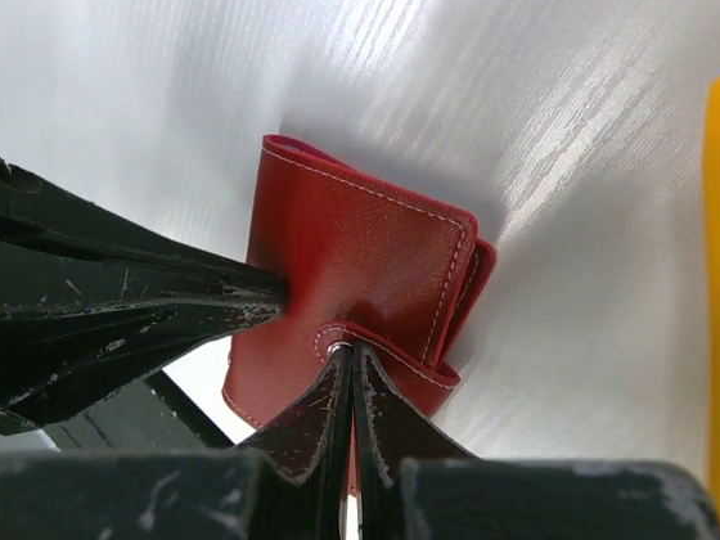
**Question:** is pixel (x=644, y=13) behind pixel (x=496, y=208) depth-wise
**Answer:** no

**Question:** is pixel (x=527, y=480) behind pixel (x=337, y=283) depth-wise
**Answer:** no

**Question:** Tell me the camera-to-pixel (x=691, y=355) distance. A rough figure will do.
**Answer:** ~12 cm

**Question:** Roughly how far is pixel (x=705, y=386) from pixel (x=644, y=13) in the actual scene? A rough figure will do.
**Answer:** ~9 cm

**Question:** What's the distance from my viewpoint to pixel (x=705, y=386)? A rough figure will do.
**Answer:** ~12 cm

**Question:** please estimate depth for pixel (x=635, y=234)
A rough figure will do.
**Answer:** ~12 cm

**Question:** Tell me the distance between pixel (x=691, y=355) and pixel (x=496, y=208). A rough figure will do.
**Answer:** ~6 cm

